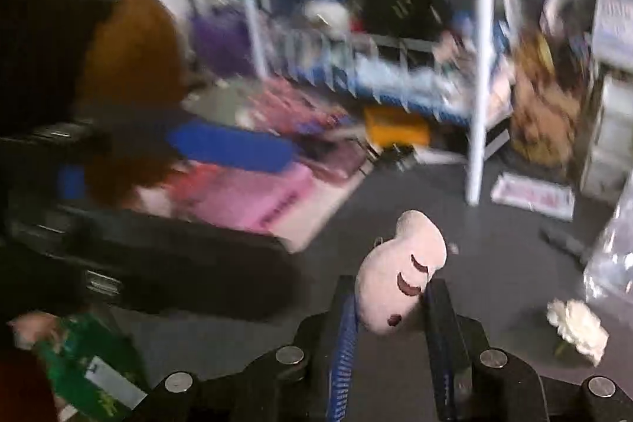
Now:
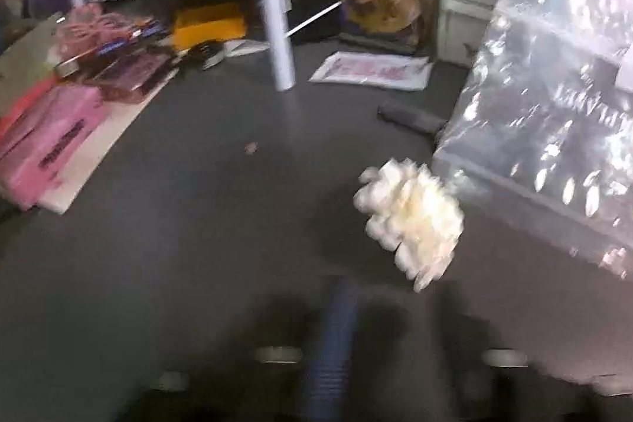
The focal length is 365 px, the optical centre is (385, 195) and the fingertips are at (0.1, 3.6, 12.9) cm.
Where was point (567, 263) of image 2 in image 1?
out of view
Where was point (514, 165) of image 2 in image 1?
[628, 283]
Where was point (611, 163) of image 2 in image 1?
out of view
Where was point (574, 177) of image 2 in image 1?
out of view
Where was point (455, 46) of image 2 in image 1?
[593, 183]
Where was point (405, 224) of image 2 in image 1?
[577, 331]
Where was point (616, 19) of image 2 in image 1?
out of view
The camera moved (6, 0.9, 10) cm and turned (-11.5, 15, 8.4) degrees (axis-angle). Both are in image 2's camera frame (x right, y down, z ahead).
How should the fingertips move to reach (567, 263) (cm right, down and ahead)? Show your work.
In image 1: out of view, so can't triangulate
Estimated depth ≈ 15.8 cm
Right of the camera ≈ 8.8 cm
Down from the camera ≈ 3.3 cm
Offset = (right, down, depth) − fingertips = (8.8, 3.3, 15.8) − (0.1, 3.6, 12.9) = (8.7, -0.3, 2.9) cm
Between the fingers? no
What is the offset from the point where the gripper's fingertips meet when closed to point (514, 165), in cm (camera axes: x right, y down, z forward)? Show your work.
In image 1: (628, 283)
Lens distortion: too large to triangulate
Estimated depth ≈ 17.3 cm
Right of the camera ≈ 6.4 cm
Down from the camera ≈ -1.5 cm
Offset = (right, down, depth) − fingertips = (6.4, -1.5, 17.3) − (0.1, 3.6, 12.9) = (6.3, -5.1, 4.4) cm
Between the fingers? no
